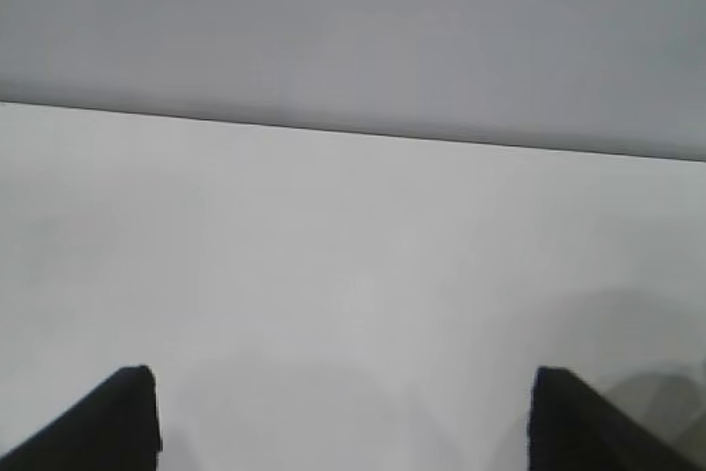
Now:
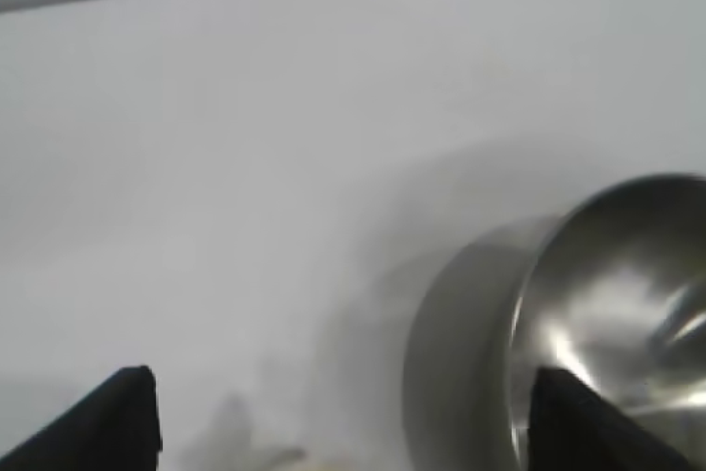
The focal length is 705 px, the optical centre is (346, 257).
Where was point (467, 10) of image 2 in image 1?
[476, 230]
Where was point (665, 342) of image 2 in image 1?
out of view
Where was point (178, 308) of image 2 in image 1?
out of view
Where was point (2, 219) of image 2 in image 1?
out of view
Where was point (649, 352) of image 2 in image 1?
out of view
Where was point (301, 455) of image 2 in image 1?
out of view
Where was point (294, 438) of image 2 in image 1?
out of view
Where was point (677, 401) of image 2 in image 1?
out of view
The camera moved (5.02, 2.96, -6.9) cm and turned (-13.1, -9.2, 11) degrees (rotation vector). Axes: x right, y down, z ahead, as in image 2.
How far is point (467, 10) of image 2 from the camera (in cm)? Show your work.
In image 1: (476, 230)
Lens distortion: small
With the camera's turn undone = (476, 230) rotated by (13.1, 9.2, -11) degrees = (581, 21)
Disparity in x = 581 - 467 = 114 px
Pixels from centre = 581 - 346 = 235 px
Depth = (focal length * move right - pixels from centre * move ahead) / disparity = (705 * 5.02 - 235 * (-6.9)) / 114 = (3539.1 - (-1621.5)) / 114 = 5160.6 / 114 = 45.3 cm
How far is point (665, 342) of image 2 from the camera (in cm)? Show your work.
In image 1: out of view, so can't triangulate
Depth by eye ≈ 39.2 cm
